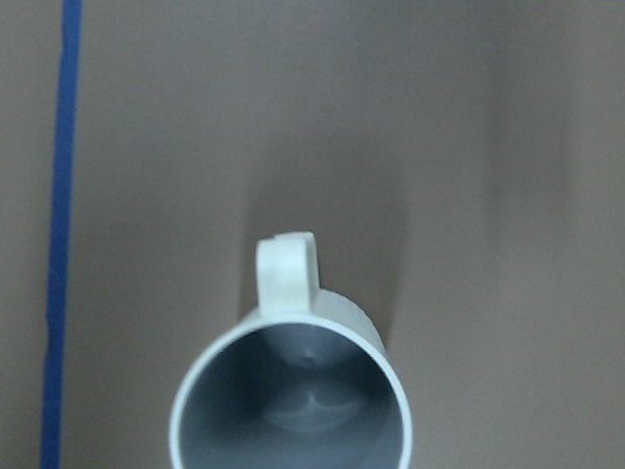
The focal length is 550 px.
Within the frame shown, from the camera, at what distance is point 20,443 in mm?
298

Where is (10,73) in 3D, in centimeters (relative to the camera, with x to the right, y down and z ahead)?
(-15.6, -8.4, 29.2)

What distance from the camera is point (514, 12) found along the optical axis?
0.920 feet

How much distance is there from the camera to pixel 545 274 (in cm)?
28.4

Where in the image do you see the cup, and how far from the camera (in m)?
(291, 421), 0.290 m

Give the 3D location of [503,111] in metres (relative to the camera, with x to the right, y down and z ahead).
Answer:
(0.099, -0.064, 0.282)

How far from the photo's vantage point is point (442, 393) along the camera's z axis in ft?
0.947

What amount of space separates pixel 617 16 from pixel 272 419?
27.6cm

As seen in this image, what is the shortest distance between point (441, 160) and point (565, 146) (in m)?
0.065

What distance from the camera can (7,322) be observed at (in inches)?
11.67

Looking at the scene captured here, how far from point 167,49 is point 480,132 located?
16.8cm

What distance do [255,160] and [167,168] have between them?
0.046 m

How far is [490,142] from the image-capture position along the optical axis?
283 millimetres

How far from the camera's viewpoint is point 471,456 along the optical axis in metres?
0.289

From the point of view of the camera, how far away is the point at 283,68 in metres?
0.287
